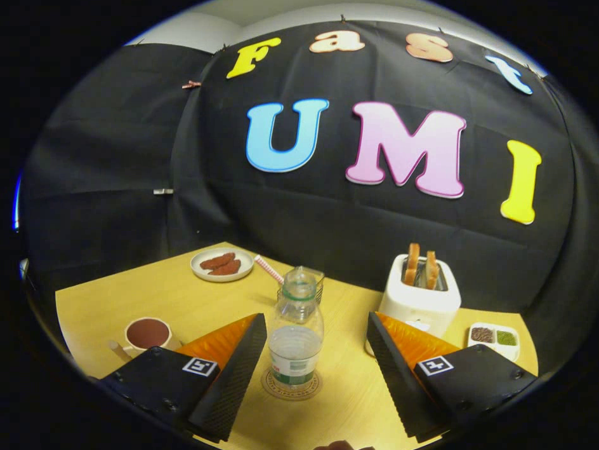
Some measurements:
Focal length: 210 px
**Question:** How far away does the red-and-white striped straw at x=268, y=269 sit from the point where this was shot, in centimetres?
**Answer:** 37.2

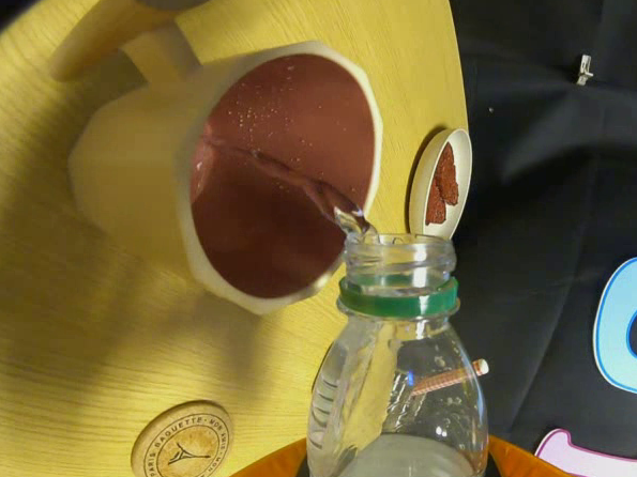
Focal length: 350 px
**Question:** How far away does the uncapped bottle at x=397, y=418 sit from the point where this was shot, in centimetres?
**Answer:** 7.9

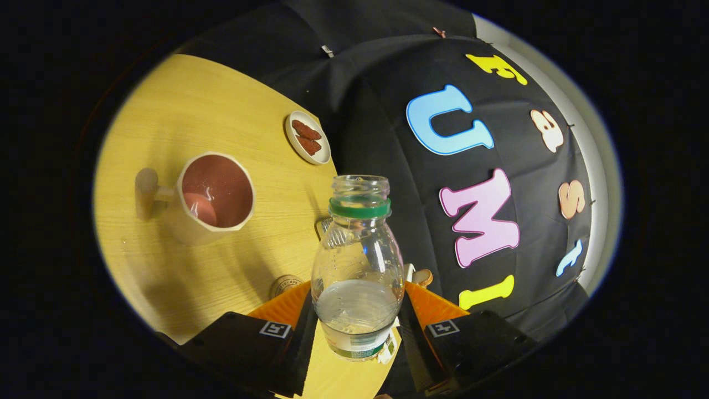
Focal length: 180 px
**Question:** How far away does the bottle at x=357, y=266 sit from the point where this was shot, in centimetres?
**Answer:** 9.0

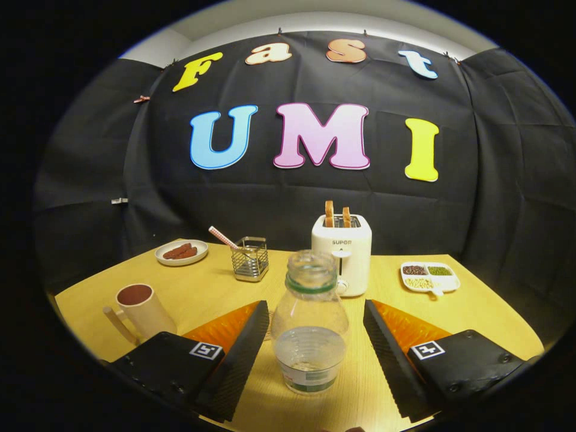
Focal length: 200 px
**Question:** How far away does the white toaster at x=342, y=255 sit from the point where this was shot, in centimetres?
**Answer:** 33.3

